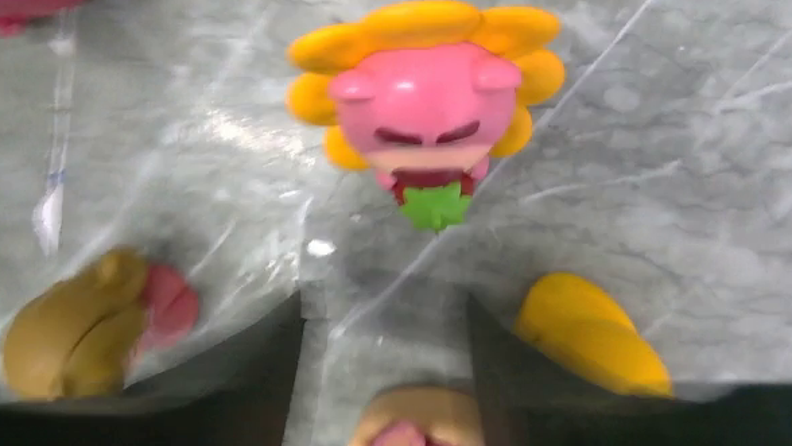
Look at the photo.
(1) Could you estimate how far the pink-yellow toy at pixel (420, 88) is from the camera?
a. 1.9 inches
b. 3.7 inches
c. 7.2 inches
d. 1.0 inches
Solution: b
